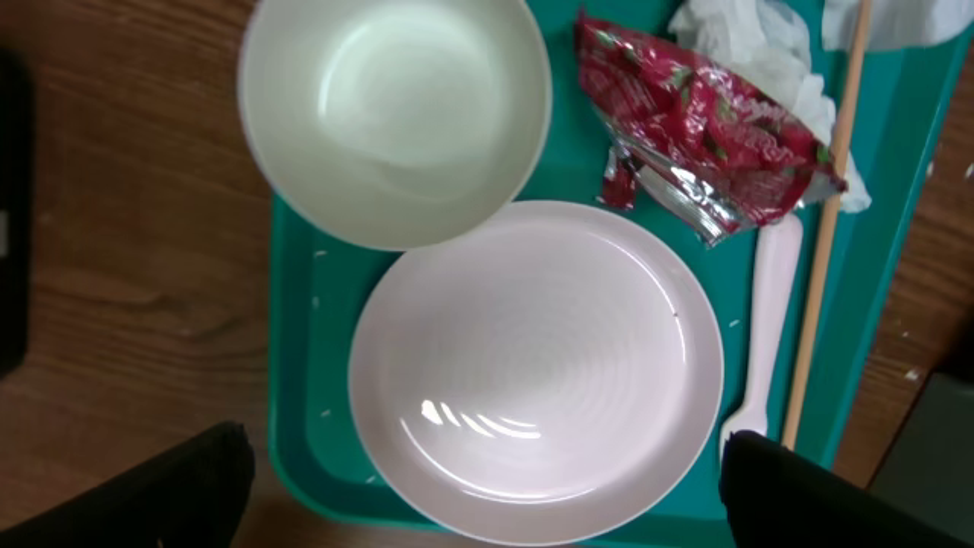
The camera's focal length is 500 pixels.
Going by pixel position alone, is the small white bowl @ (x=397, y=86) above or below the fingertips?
In the camera image, the small white bowl @ (x=397, y=86) is above the fingertips.
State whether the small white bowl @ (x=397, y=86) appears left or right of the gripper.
The answer is left.
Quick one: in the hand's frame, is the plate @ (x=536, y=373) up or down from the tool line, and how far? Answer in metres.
Go 0.091 m down.
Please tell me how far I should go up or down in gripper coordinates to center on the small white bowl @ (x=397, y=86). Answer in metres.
You'd move 0.050 m up.
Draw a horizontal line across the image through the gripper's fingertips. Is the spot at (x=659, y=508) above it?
No.
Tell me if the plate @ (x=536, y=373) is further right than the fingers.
Yes.
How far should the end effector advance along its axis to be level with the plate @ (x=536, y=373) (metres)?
That'd be 0.144 m.
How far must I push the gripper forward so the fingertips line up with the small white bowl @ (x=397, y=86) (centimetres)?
The small white bowl @ (x=397, y=86): 17.3 cm.
